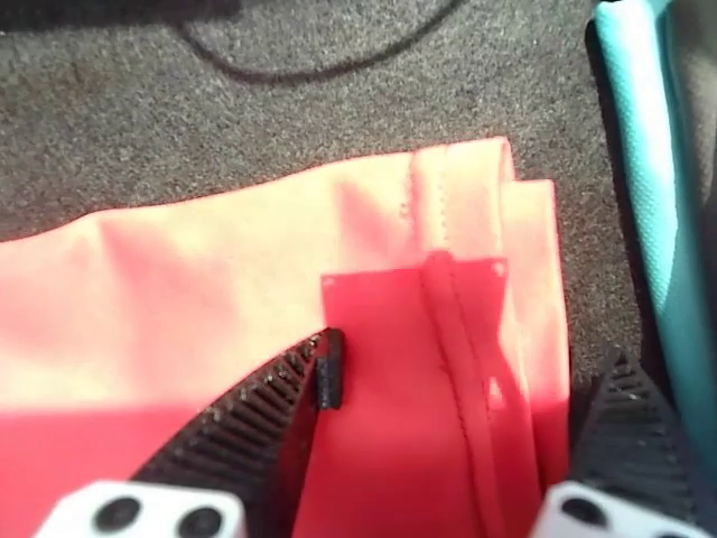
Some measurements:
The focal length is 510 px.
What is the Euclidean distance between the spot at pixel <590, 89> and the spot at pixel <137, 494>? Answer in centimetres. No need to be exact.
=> 14 cm
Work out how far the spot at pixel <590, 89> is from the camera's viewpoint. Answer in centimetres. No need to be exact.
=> 13 cm
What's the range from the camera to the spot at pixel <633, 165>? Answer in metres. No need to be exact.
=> 0.13 m
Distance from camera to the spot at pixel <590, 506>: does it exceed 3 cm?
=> Yes
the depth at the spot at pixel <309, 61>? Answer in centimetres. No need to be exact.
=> 14 cm
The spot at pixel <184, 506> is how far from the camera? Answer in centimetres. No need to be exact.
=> 7 cm
